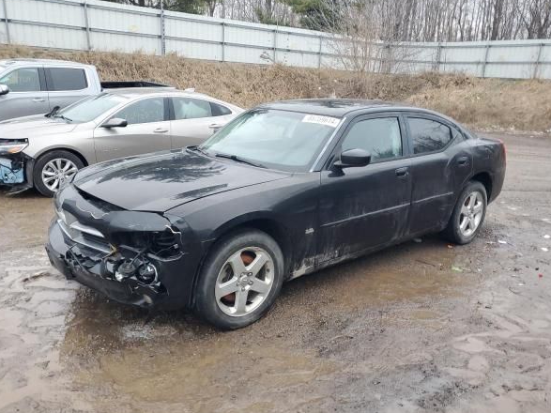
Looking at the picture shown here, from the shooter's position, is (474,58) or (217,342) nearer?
(217,342)

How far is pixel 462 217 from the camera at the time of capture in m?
5.80

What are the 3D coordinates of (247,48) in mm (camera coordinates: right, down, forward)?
(-1284, -7204, 22395)

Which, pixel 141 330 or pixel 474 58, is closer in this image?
pixel 141 330

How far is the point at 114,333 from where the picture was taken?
360 cm

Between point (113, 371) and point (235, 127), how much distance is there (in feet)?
9.17

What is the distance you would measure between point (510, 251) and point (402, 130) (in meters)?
2.10

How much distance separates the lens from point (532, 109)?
19768mm

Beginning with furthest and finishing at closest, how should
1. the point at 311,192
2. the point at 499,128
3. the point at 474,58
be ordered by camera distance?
the point at 474,58 → the point at 499,128 → the point at 311,192

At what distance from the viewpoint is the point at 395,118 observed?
197 inches

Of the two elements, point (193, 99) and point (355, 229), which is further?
point (193, 99)

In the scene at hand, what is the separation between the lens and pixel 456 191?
18.1 feet

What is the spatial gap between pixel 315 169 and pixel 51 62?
838 cm

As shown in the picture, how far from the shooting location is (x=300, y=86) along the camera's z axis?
23.5 m

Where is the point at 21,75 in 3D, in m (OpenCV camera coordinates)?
(-5.20, -2.68, 10.04)

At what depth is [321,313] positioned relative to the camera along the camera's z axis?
410cm

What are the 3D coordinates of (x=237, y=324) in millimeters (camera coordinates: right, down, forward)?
(-293, 898, 3716)

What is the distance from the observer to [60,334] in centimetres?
356

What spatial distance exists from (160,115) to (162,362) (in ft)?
17.9

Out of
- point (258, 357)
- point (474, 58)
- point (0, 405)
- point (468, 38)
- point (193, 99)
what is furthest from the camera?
point (468, 38)

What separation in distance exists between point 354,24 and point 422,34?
13275 millimetres

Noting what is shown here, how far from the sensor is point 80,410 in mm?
2786

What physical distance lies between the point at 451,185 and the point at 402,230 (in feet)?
3.03
